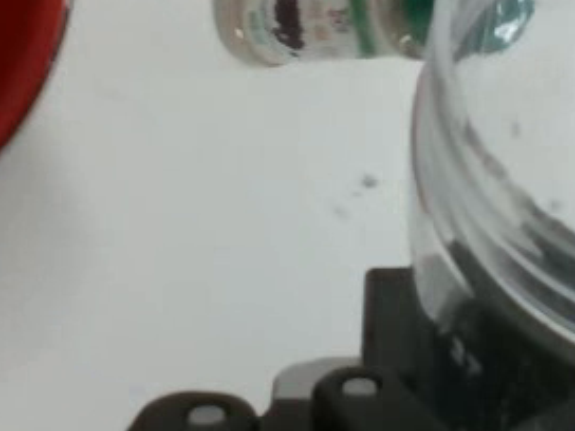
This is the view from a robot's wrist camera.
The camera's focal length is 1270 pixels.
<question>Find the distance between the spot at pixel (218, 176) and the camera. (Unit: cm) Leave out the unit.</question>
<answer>44.1</answer>
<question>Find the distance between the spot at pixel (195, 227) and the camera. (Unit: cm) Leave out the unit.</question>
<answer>43.5</answer>
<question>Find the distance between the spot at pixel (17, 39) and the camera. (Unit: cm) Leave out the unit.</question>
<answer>32.0</answer>
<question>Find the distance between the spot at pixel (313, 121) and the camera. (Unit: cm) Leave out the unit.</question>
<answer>47.5</answer>
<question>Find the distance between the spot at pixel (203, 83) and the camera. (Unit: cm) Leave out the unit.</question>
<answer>43.6</answer>
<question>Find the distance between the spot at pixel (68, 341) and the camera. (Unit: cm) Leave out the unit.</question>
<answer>39.9</answer>
